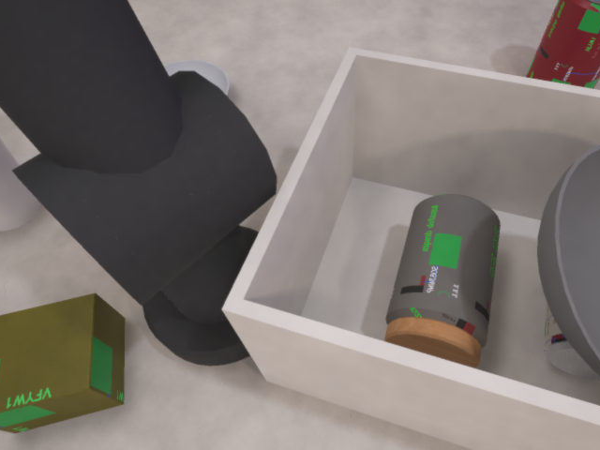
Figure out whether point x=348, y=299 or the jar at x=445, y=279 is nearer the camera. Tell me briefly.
Pretty sure it's the jar at x=445, y=279.
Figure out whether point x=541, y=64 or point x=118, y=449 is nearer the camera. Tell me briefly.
Pretty sure it's point x=118, y=449.
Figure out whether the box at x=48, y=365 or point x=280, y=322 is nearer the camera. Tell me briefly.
Pretty sure it's point x=280, y=322.
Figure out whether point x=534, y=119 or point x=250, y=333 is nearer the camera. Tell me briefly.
Pretty sure it's point x=250, y=333.
